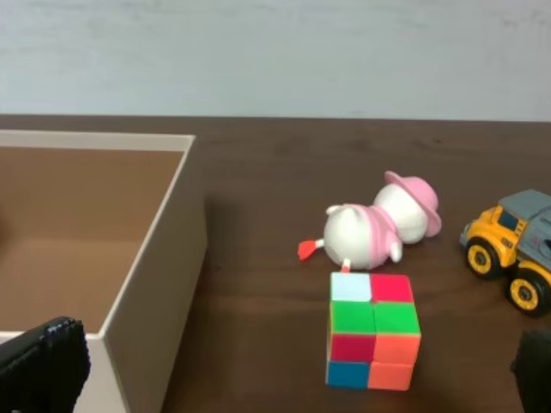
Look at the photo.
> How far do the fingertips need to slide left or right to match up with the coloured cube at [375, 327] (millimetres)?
right by 43 mm
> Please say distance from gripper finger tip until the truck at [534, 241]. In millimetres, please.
277 mm
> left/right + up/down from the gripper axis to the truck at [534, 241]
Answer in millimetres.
right by 164 mm; down by 91 mm
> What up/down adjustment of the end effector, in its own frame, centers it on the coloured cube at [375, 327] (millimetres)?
down by 103 mm
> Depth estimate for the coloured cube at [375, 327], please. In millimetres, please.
255 mm
